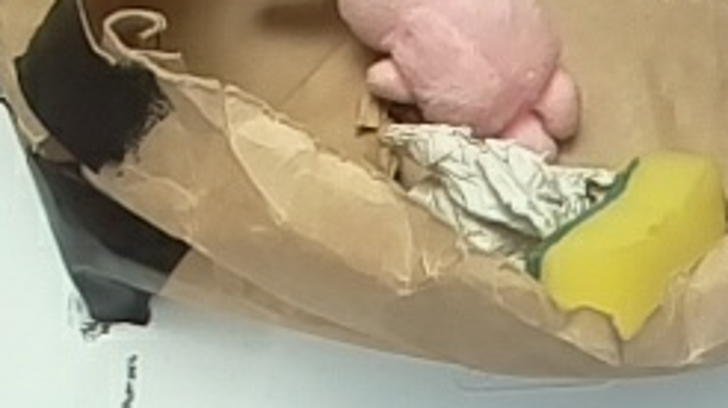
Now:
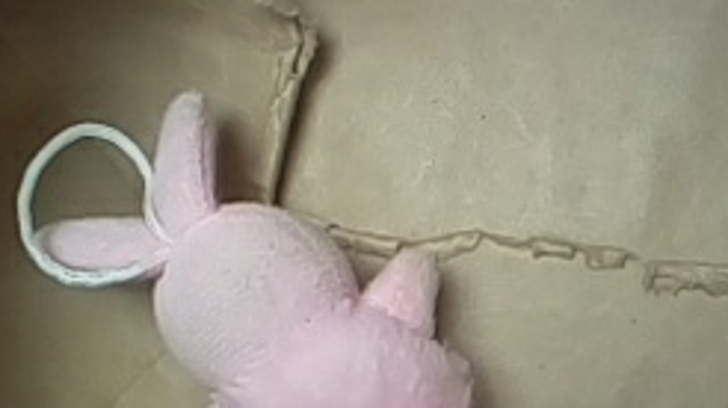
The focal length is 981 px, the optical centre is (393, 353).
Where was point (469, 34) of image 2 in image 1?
out of view
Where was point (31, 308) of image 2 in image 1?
[204, 55]
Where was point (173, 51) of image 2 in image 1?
out of view
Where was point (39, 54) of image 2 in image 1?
out of view
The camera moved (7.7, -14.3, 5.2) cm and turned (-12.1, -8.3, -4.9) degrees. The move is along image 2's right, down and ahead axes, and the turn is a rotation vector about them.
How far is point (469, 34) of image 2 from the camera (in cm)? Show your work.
Same point in image 1: out of view, so can't triangulate
Estimated depth: about 19.9 cm
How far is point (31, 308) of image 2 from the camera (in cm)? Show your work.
Same point in image 1: (204, 55)
Lens distortion: small
Corrected for the turn = (204, 55) rotated by (12.1, 8.3, 4.9) degrees = (375, -194)
Parallax in y = -194 - 308 = -502 px
Pixels from centre = -194 - 353 = -547 px
Depth = (focal length * move down - pixels from centre * move ahead) / parallax = (981 * (-14.3) - (-547) * 5.2) / (-502) = (-14028.3 - (-2844.4)) / (-502) = -11183.9 / (-502) = 22.3 cm
